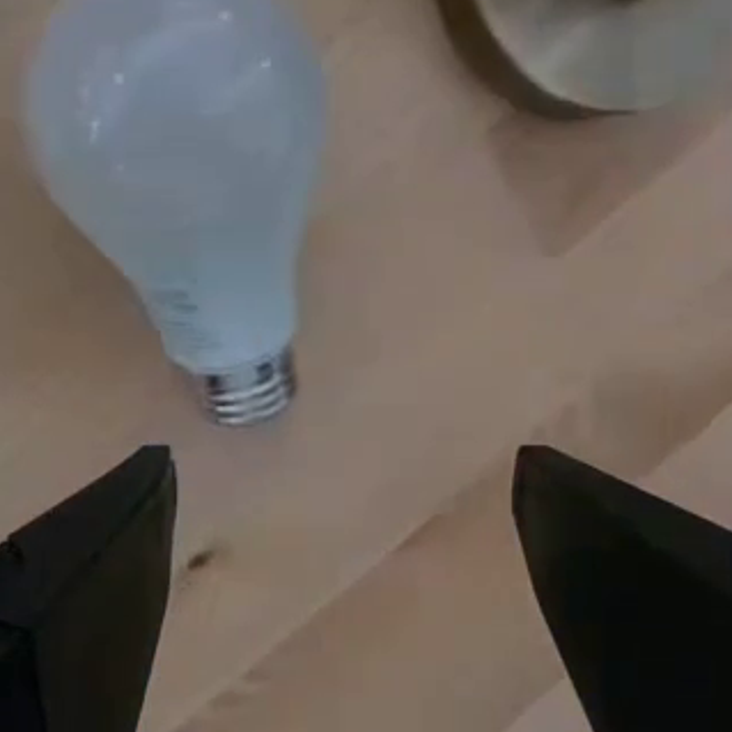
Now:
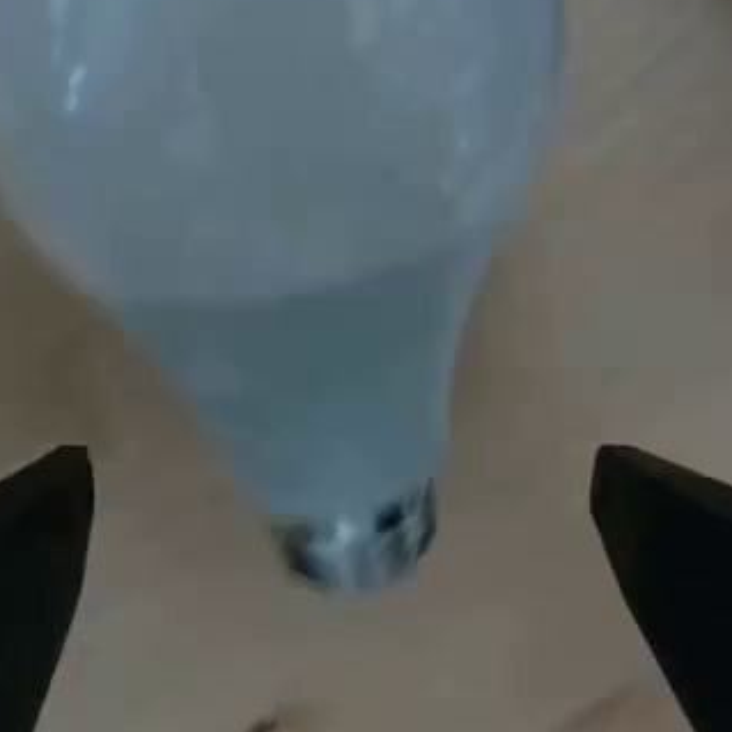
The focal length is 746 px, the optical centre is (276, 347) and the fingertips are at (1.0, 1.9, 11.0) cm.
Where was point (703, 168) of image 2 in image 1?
[438, 170]
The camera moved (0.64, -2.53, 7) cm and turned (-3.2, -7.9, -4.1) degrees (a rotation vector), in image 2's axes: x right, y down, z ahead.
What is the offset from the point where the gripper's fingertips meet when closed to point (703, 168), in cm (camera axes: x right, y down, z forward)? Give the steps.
In image 1: (438, 170)
Lens distortion: small
With the camera's turn undone = (438, 170) rotated by (3.2, 7.9, 4.1) degrees = (568, 133)
Shift in x = 568 − 703 = -135 px
Pixels from centre = 568 − 276 = 292 px
Depth = (focal length × move right − pixels from centre × move ahead) ÷ shift = (746 × 0.64 − 292 × 7) ÷ (-135) = (477.44 − 2044) ÷ (-135) = -1566.56 ÷ (-135) = 11.6 cm
Right of the camera = (x − centre x) × depth ÷ focal length = (703 − 276) × 11.6 ÷ 746 = 6.6 cm
Down from the camera = (y − centre y) × depth ÷ focal length = (168 − 347) × 11.6 ÷ 746 = -2.8 cm
From the fingertips = (right, down, depth) − fingertips = (6.6, -2.8, 11.6) − (1.0, 1.9, 11.0) = (5.6, -4.7, 0.6) cm
Between the fingers? no
